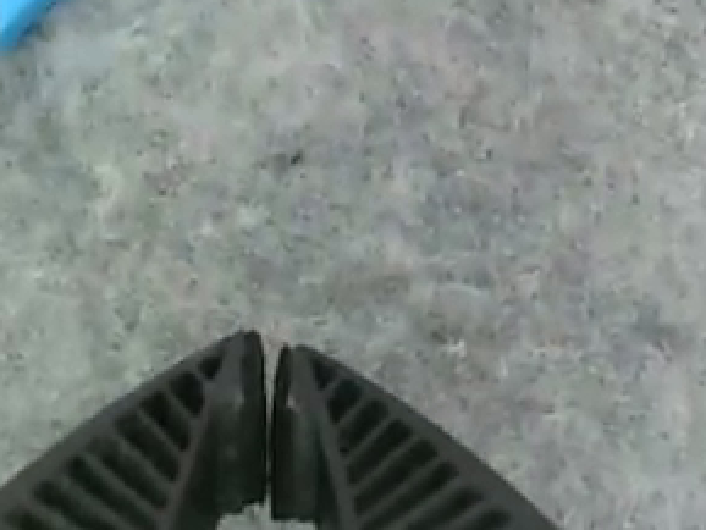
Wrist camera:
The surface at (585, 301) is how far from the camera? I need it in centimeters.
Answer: 18.1 cm
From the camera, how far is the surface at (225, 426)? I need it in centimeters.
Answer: 12.0 cm
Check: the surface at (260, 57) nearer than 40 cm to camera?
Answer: yes
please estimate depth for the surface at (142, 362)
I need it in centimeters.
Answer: 15.8 cm
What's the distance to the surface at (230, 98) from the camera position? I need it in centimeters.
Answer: 16.6 cm
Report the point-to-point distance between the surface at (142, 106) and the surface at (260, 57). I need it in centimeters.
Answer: 2.0 cm
